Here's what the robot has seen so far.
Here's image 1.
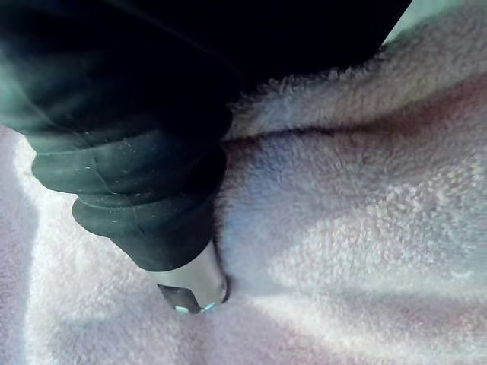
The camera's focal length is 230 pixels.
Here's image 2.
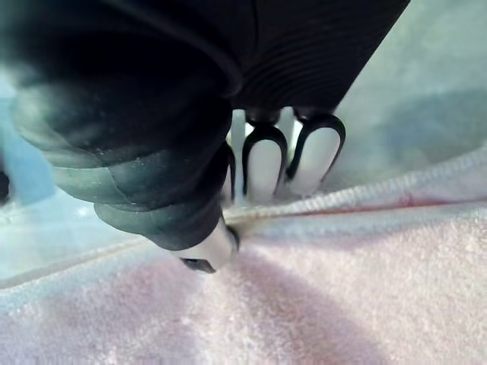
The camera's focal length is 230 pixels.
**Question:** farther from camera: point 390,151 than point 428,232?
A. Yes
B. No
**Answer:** A.

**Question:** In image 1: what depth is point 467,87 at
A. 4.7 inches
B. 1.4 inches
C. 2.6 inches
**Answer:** C.

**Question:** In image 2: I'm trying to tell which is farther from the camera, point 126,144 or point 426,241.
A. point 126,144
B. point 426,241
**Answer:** B.

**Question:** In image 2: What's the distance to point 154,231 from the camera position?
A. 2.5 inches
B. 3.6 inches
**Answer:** A.

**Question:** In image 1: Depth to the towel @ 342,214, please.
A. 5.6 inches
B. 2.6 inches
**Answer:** B.

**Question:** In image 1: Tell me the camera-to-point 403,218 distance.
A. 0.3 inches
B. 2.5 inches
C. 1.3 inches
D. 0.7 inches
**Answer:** B.

